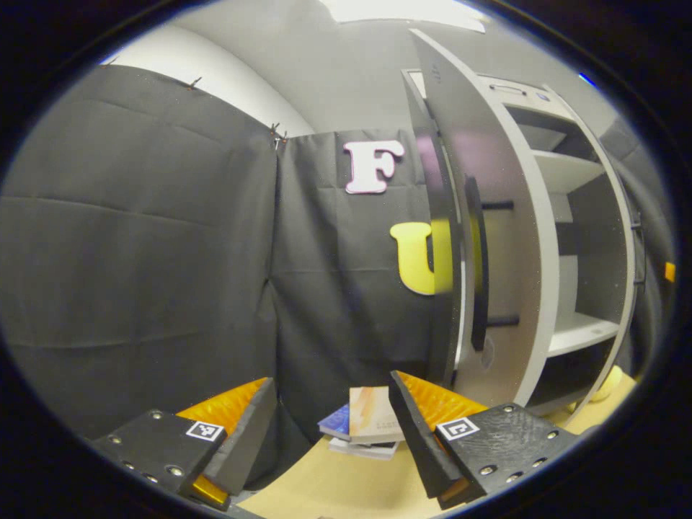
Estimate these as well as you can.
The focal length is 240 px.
What's the depth of pixel x=259, y=330 in this frame?
A) 149.8 cm
B) 83.6 cm
B)
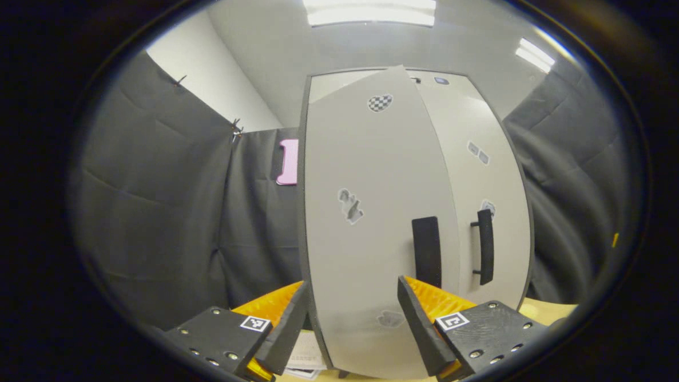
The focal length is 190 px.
What's the depth of pixel x=325, y=176 in this frame?
A) 36.9 cm
B) 19.9 cm
A)
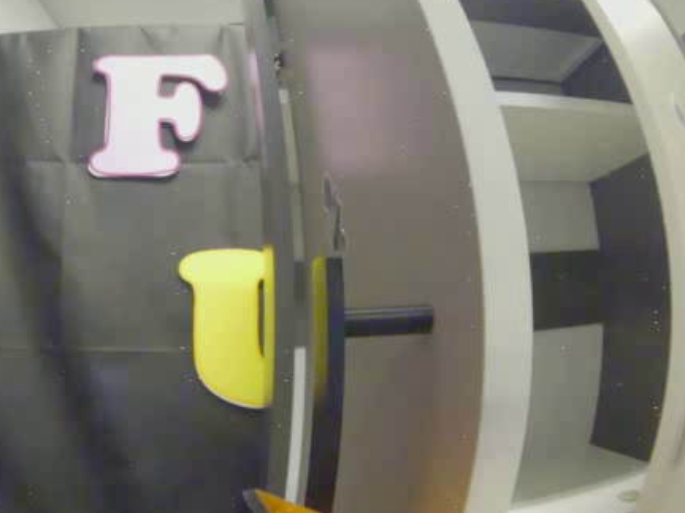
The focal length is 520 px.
What's the depth of pixel x=129, y=91 in this frame?
A) 263.6 cm
B) 149.4 cm
C) 84.7 cm
C)
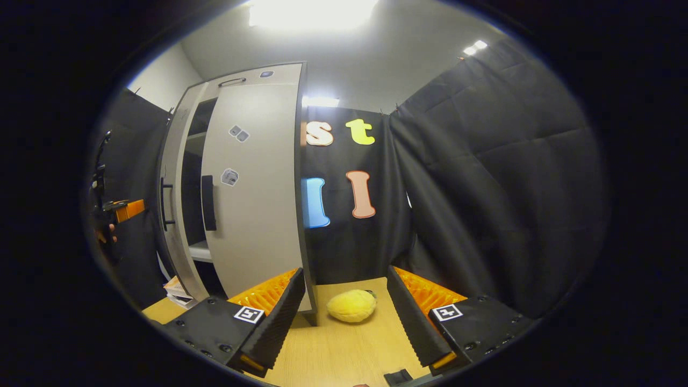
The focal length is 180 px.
What's the depth of pixel x=419, y=120 in this frame?
A) 377.2 cm
B) 187.0 cm
C) 46.0 cm
D) 92.7 cm
D)
